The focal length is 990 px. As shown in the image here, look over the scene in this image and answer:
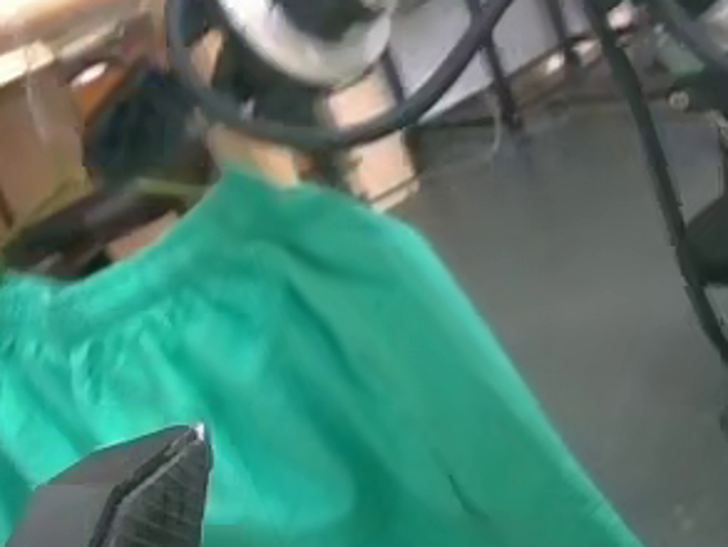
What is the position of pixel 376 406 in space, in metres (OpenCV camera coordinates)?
(0.006, 0.062, 0.452)

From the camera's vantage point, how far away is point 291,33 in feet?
1.058

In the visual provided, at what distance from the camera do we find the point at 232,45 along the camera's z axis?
1.065ft

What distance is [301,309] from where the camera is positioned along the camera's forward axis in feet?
1.473

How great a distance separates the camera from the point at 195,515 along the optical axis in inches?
3.96

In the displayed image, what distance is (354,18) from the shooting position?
316 mm

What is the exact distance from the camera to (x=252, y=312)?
0.455 meters

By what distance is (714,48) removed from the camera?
25.9cm

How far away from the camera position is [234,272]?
45.3 centimetres

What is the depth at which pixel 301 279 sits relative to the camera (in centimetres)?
44.1

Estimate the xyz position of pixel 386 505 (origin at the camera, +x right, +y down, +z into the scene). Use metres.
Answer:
(0.011, 0.114, 0.475)
